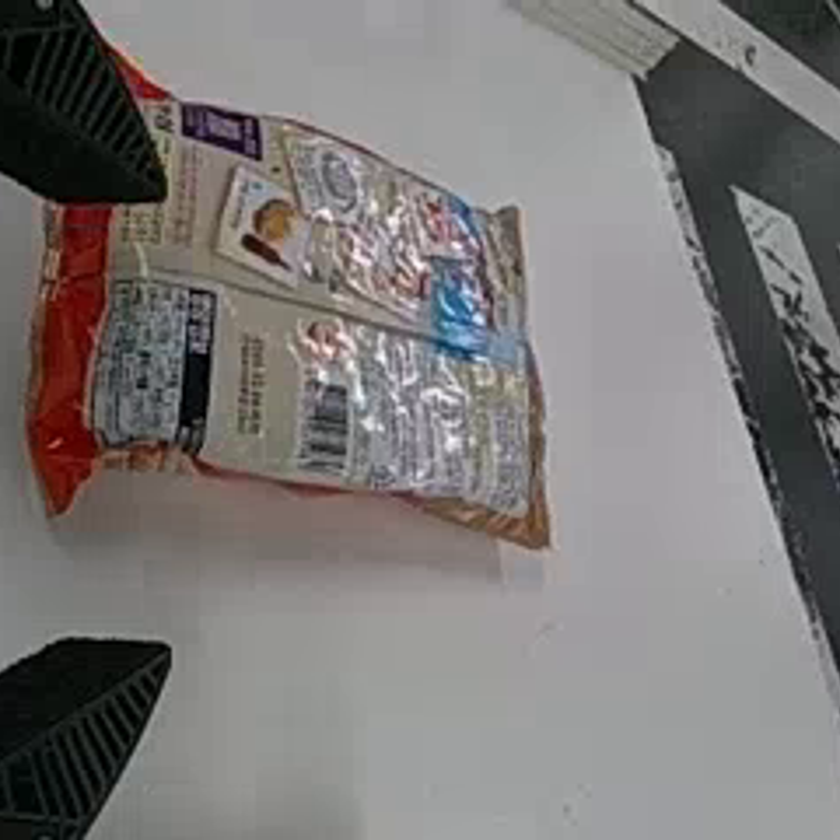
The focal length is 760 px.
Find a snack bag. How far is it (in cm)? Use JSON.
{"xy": [281, 341], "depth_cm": 25.5}
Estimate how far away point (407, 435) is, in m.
0.28
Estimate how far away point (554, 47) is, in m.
0.61
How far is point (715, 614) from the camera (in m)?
0.42
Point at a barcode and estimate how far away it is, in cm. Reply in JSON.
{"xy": [327, 397], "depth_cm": 25.9}
